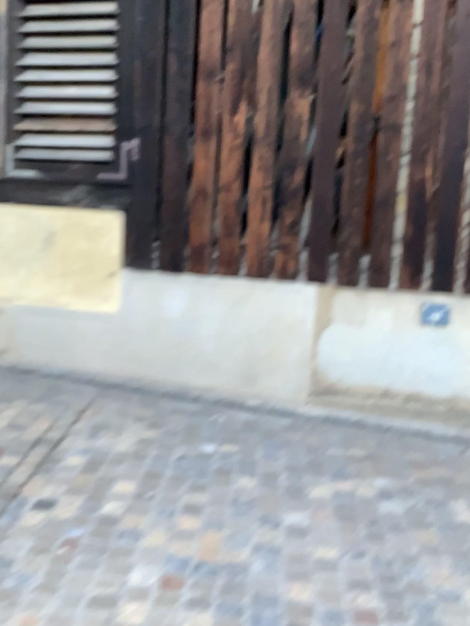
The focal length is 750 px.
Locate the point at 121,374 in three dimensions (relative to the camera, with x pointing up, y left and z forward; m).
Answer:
(-0.37, 0.68, 4.49)

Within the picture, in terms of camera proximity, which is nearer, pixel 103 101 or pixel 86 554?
pixel 86 554

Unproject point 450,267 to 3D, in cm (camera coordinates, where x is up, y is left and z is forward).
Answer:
(25, -118, 407)

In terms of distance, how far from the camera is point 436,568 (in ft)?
8.94

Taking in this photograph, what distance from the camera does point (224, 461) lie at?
3.55m

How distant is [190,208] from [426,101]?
1.43 m

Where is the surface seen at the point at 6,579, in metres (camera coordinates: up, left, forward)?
(-0.84, 0.72, 2.44)

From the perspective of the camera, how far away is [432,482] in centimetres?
350

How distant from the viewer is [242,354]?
4.36m

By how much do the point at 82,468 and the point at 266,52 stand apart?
239 cm

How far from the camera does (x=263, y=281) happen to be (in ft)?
14.0

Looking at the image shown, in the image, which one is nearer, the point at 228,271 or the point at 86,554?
the point at 86,554

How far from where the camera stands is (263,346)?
4.33 meters

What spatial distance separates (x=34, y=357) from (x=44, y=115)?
145 cm

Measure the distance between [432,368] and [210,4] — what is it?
237 centimetres

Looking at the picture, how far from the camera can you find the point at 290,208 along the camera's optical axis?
4166 millimetres

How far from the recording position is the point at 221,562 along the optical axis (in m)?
2.66

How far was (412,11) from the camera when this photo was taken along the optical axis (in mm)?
3896

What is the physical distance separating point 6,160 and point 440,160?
8.20ft

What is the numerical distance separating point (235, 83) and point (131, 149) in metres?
0.70
